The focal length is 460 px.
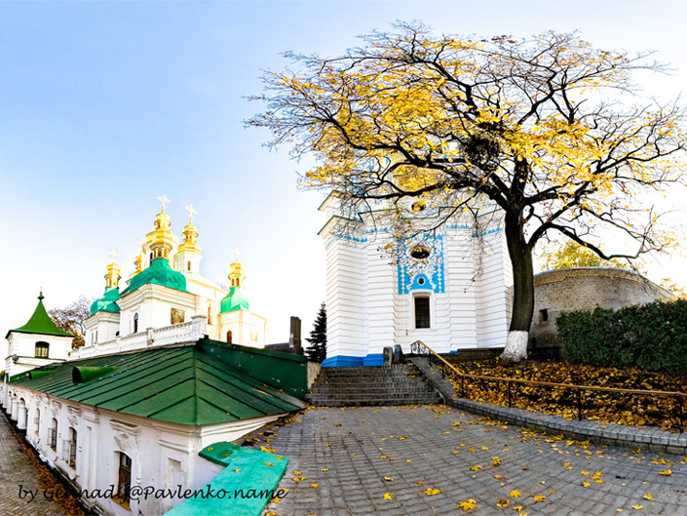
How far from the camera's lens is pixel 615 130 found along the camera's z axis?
45.5ft

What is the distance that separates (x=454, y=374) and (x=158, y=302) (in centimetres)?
1741

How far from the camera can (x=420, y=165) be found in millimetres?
13848

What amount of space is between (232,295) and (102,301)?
35.8 feet

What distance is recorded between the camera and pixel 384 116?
13.2m

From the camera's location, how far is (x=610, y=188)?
13046 millimetres

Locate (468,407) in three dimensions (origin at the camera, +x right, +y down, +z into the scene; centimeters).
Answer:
(288, 344, 1069)

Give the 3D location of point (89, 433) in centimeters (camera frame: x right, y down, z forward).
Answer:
(-605, 417, 1100)

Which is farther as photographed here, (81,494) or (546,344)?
(546,344)

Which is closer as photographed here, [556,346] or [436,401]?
[436,401]

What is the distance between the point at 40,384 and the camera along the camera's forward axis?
1893 centimetres

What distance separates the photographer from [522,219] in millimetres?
14315

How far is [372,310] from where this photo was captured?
2041 centimetres

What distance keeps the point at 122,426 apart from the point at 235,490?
464 cm

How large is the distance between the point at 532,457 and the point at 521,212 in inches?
348

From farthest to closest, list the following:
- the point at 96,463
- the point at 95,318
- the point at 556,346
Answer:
the point at 95,318 → the point at 556,346 → the point at 96,463

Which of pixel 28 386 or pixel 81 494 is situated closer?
pixel 81 494

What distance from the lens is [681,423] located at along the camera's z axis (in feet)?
25.1

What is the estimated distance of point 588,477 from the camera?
6.10 meters

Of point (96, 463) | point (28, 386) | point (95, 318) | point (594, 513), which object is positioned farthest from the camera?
point (95, 318)

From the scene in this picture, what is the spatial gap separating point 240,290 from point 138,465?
34428 mm

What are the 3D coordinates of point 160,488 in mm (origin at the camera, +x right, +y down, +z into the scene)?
(-2954, 3710, 7467)

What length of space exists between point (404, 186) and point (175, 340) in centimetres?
1108
